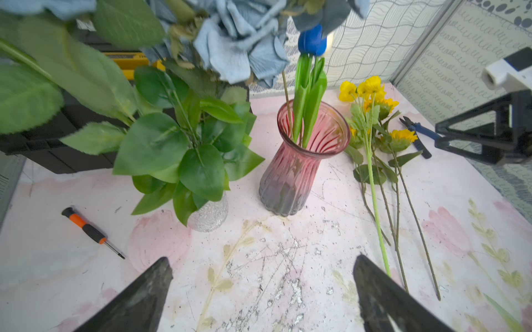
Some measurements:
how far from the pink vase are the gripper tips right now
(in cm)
21.9 centimetres
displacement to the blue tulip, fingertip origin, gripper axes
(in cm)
right by 5.4 centimetres, up by 10.3 centimetres and forward by 17.7 centimetres
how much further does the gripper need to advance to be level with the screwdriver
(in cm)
17.4 centimetres
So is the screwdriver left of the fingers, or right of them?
left
